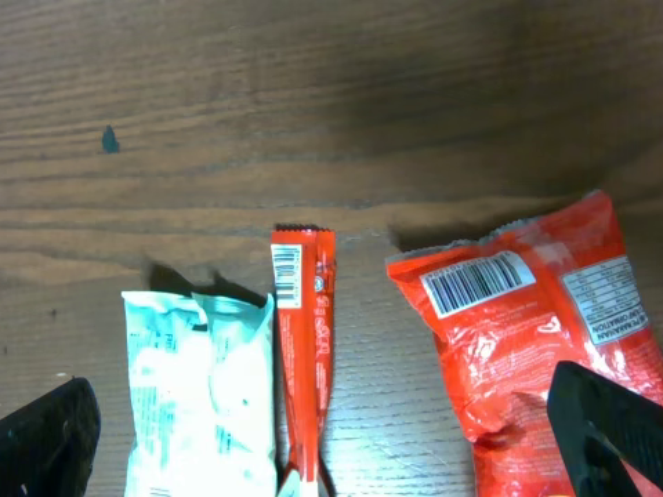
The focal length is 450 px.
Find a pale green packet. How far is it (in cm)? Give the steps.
Position in the image: (198, 336)
Opposite edges: (132, 395), (273, 392)
Span in the image = √((273 − 132)² + (395 − 392)²) = 141 px
Real span ≈ 7.0 cm
Distance = focal length × real span ÷ span in the image = 450 × 7.0 ÷ 141 = 22.3 cm
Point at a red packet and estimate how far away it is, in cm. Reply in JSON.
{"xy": [303, 246], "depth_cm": 23.0}
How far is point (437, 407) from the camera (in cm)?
22.6
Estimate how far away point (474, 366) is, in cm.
19.5
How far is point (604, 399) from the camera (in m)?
0.078
